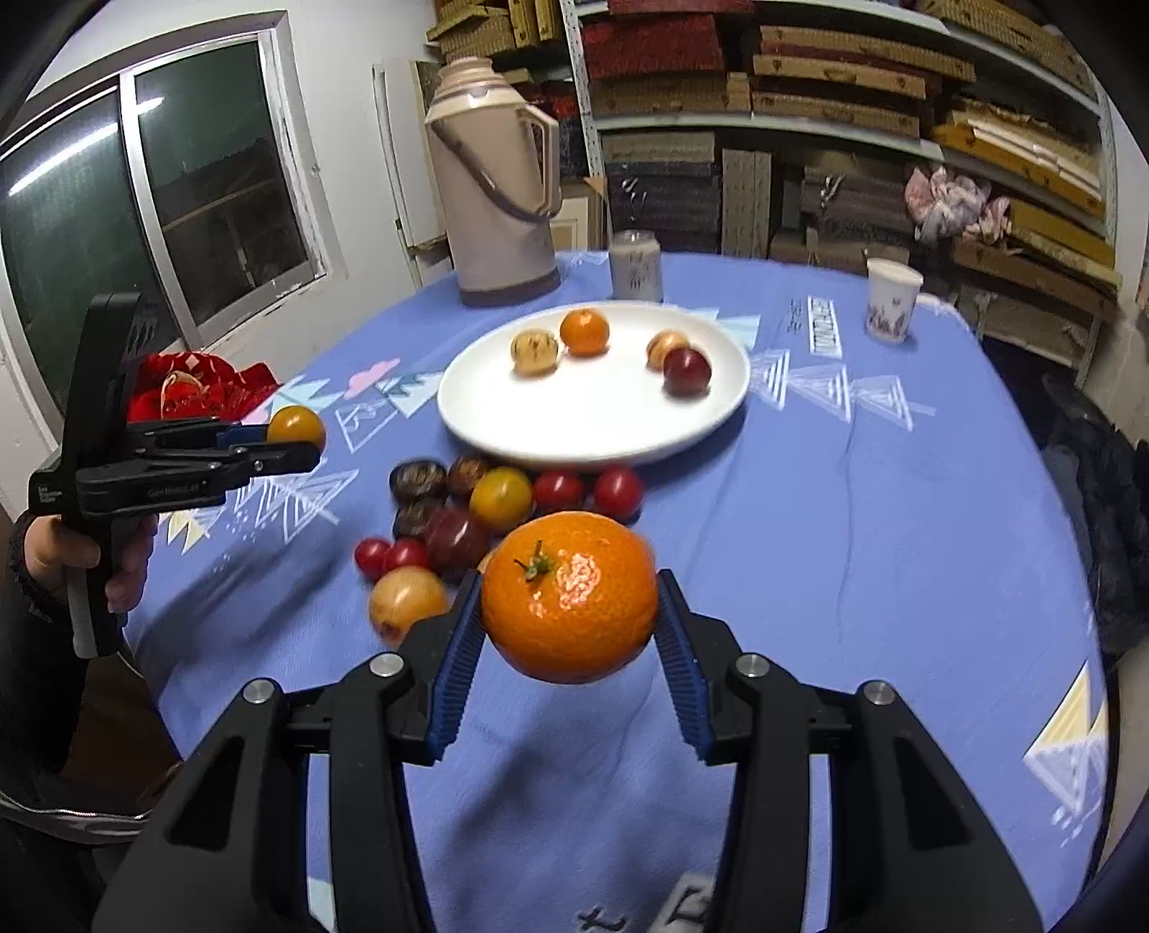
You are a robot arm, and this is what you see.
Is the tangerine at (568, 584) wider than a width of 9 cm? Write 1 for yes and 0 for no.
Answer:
0
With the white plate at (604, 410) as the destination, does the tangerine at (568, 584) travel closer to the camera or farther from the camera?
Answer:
Farther
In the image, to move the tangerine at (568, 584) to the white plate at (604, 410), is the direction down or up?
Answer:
Up
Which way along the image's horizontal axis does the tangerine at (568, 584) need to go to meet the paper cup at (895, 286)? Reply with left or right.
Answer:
Right
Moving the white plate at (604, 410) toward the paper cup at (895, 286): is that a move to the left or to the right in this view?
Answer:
Right
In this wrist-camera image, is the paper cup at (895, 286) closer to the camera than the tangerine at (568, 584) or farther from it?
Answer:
Farther
